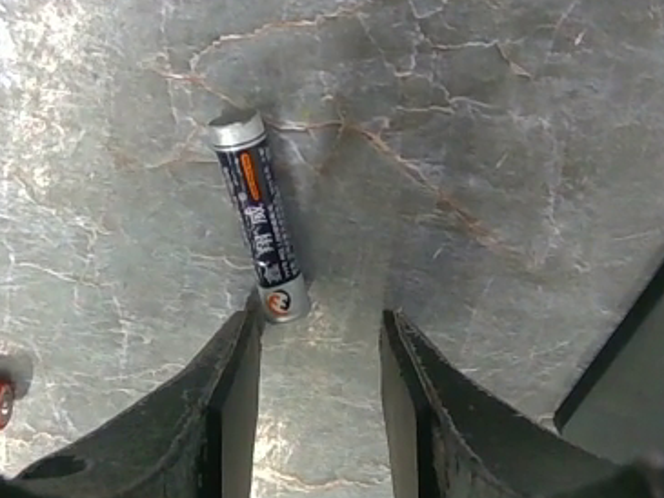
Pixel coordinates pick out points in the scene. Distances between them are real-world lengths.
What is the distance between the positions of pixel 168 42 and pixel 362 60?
3.5 centimetres

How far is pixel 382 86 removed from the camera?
5.10 inches

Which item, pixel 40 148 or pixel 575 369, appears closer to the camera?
pixel 40 148

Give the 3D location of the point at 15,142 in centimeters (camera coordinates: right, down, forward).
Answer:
(-6.0, -2.0, 13.5)

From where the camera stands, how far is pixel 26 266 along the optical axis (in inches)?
5.77

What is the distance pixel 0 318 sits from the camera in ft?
0.500

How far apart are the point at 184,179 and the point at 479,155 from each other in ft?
0.187

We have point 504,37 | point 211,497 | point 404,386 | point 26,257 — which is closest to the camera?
point 211,497

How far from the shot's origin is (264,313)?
0.492 feet

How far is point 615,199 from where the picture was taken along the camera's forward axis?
0.457 feet

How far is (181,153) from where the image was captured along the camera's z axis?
0.445 feet

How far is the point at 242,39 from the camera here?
0.413 ft

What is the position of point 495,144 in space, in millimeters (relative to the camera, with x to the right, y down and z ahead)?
(31, -20, 135)

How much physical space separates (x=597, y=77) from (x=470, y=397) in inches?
2.62

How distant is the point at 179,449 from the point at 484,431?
36 mm

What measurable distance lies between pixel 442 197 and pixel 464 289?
2.2cm

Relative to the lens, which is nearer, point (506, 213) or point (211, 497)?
point (211, 497)

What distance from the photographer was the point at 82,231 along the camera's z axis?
0.143 metres

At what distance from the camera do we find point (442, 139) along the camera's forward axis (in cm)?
13.4

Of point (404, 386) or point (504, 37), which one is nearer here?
point (404, 386)

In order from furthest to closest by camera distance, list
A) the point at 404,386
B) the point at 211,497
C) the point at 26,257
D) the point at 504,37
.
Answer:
1. the point at 26,257
2. the point at 504,37
3. the point at 404,386
4. the point at 211,497

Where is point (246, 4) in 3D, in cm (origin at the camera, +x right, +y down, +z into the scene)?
(-1.5, -4.3, 12.3)
